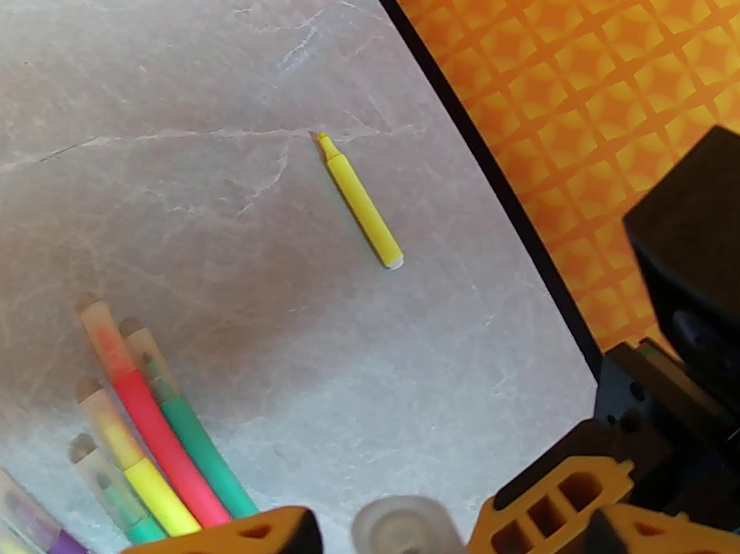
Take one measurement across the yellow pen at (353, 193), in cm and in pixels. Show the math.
Physical size ≈ 12.1 cm
Edge pixels: (319, 134), (397, 267)
Size in pixels = √((397 − 319)² + (267 − 134)²) = 154 px
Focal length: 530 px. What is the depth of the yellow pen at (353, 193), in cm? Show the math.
Depth = focal length × physical size / size in pixels = 530 × 12.1 / 154 = 41.6 cm
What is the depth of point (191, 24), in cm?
34.0
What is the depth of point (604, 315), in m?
0.695
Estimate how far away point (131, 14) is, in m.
0.293
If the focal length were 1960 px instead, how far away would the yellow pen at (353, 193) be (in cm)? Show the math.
Depth = focal length × physical size / size in pixels = 1960 × 12.1 / 154 = 154.0 cm
